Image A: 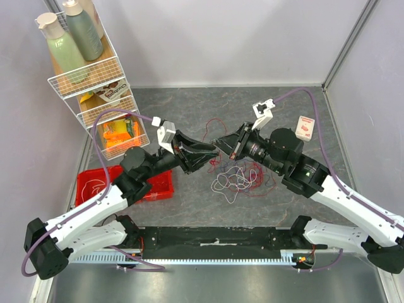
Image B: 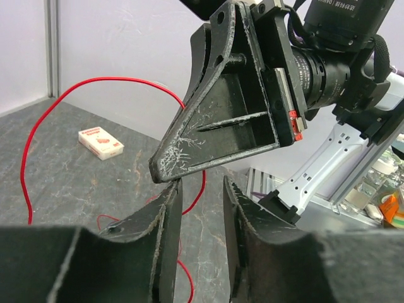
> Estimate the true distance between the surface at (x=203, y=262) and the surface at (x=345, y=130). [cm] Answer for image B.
~38.1 centimetres
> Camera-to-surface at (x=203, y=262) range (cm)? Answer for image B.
~50.0 centimetres
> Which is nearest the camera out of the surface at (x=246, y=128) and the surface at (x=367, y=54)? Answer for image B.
the surface at (x=246, y=128)
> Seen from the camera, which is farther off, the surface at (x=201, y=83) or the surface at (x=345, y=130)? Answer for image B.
the surface at (x=345, y=130)
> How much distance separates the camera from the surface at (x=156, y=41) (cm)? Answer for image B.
~70.3 centimetres
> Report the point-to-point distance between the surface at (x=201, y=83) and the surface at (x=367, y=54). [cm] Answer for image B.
~17.6 centimetres
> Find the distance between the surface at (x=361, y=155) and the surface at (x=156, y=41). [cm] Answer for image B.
~68.1 centimetres
